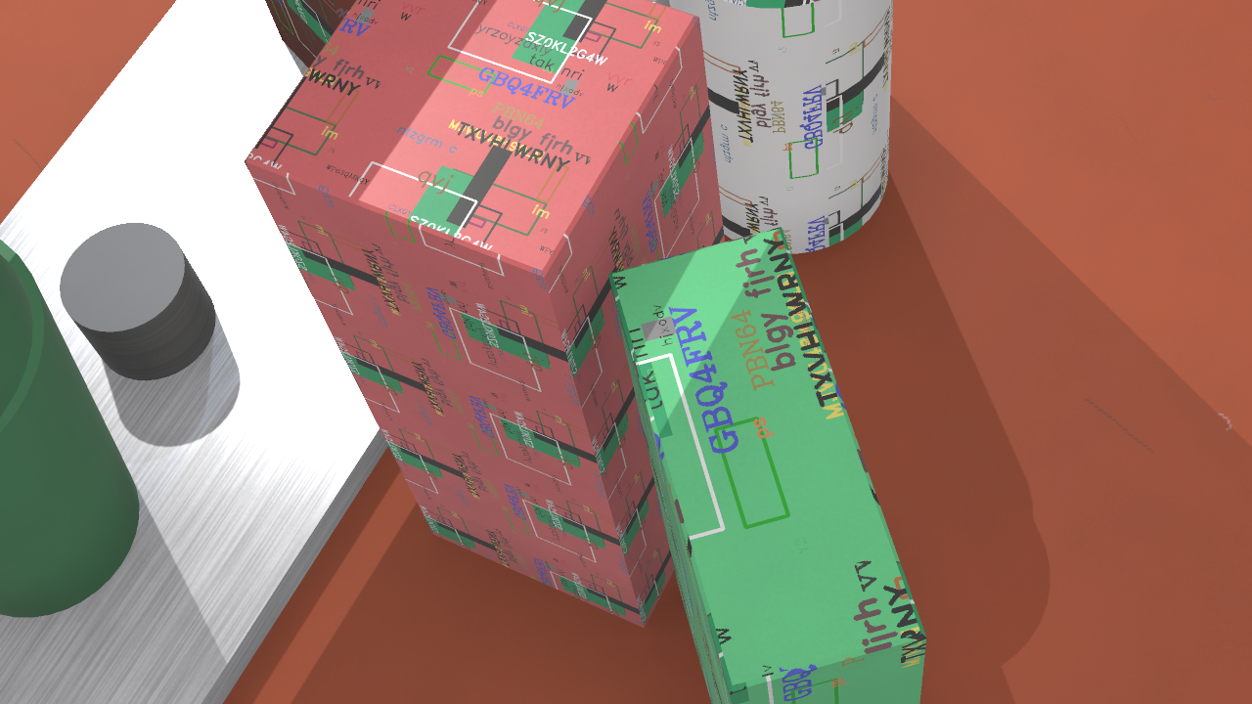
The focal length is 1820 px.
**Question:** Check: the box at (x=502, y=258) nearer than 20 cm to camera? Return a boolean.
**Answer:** False

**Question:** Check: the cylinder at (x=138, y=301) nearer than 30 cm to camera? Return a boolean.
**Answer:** False

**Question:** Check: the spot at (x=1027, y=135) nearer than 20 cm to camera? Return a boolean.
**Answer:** False

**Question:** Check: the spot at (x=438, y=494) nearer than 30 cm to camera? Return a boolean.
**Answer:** False

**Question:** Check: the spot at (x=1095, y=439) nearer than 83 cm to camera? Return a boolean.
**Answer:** True

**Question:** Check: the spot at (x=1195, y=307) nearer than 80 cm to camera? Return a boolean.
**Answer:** True

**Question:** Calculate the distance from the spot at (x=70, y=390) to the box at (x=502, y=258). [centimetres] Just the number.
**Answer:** 17.5

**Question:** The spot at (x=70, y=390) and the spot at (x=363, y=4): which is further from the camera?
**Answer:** spot at (x=70, y=390)

